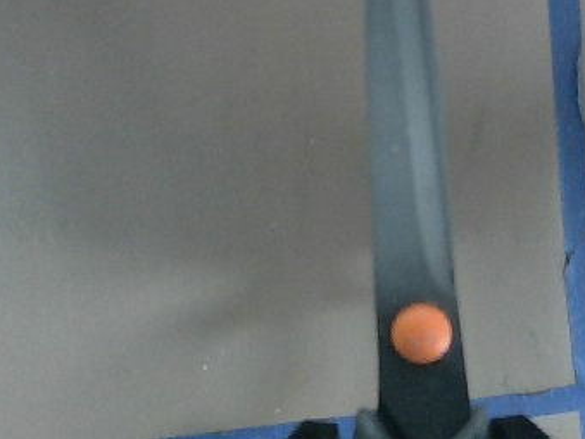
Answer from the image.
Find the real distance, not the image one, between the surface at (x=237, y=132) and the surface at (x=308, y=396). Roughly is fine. That's roughly 95 millimeters.
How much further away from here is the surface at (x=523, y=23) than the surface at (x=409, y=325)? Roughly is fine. The surface at (x=523, y=23) is farther by 118 millimeters.
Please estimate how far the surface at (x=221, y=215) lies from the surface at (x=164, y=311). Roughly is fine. Somewhere around 40 millimeters.
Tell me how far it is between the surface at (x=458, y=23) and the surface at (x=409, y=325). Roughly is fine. About 149 millimeters apart.
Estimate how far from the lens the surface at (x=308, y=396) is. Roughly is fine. Close to 279 millimeters.
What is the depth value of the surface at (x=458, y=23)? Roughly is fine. About 259 millimeters.
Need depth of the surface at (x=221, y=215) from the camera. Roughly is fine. 272 millimeters from the camera.
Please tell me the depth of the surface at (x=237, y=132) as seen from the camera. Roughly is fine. Around 268 millimeters.
